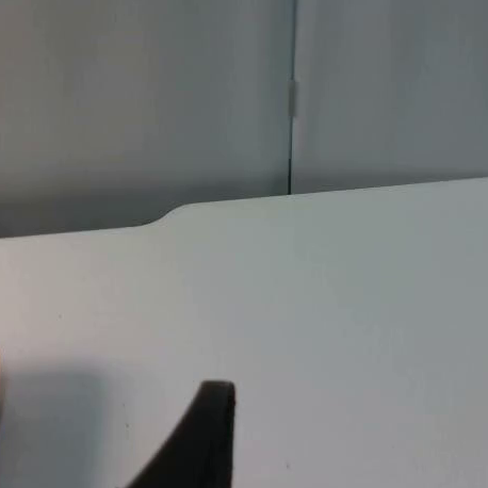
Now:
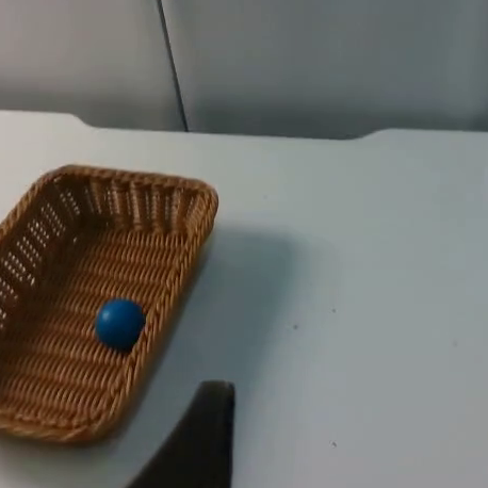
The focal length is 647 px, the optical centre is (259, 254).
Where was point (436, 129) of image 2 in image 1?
[235, 194]
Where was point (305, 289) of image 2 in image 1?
[122, 431]
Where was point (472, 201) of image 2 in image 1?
[282, 281]
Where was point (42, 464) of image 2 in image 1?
out of view
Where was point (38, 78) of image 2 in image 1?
out of view
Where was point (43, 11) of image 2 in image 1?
out of view
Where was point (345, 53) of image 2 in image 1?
[123, 135]
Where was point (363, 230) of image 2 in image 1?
[177, 339]
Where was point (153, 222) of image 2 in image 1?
out of view
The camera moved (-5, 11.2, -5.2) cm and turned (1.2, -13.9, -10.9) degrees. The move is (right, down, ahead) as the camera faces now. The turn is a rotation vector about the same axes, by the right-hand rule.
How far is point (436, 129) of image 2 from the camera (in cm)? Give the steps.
Same point in image 1: (235, 194)
Lens distortion: small
Without the rotation = (235, 194) rotated by (-1.2, 13.9, 10.9) degrees = (404, 218)
Disparity in y = 218 - 129 = 89 px
Pixels from centre = 218 - 254 = -36 px
Depth = (focal length * move down - pixels from centre * move ahead) / disparity = (647 * 11.2 - (-36) * (-5.2)) / 89 = (7246.4 - 187.2) / 89 = 7059.2 / 89 = 79.3 cm
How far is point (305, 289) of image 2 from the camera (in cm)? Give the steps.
Same point in image 1: (122, 431)
Lens distortion: small
Without the rotation = (122, 431) rotated by (-1.2, 13.9, 10.9) degrees = (248, 427)
Disparity in y = 427 - 289 = 138 px
Pixels from centre = 427 - 254 = 173 px
Depth = (focal length * move down - pixels from centre * move ahead) / disparity = (647 * 11.2 - 173 * (-5.2)) / 138 = (7246.4 - (-899.6)) / 138 = 8146 / 138 = 59.0 cm
